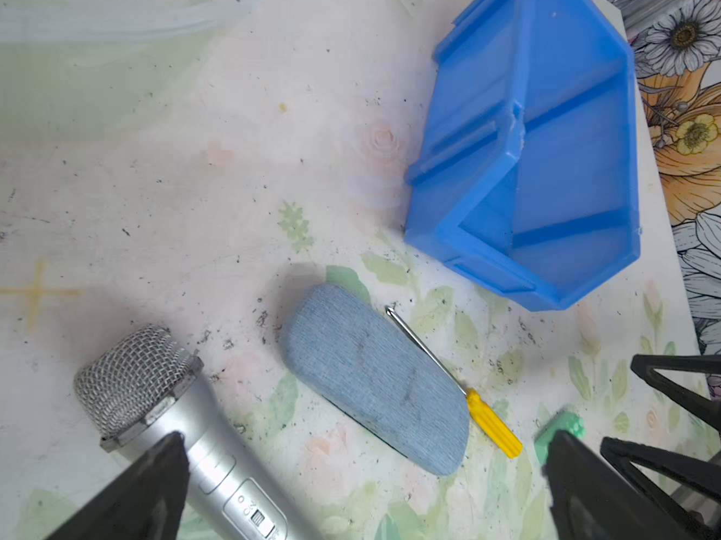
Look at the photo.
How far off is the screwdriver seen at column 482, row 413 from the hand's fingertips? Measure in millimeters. My estimate: 236 mm.
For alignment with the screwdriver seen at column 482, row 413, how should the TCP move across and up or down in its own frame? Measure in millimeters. Go 93 mm right and 159 mm down.
